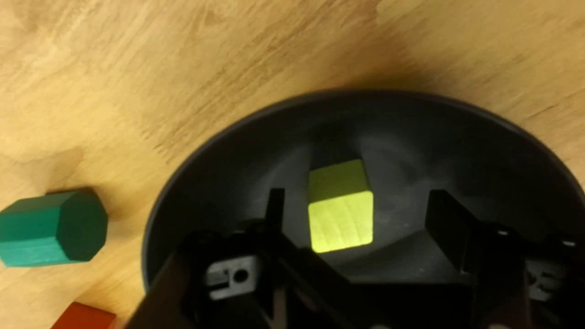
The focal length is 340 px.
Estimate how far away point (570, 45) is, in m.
0.145
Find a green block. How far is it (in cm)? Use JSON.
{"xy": [36, 233], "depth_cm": 16.9}
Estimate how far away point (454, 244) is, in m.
0.137
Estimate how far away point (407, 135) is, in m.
0.153
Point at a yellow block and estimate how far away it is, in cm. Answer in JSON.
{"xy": [340, 221], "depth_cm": 14.6}
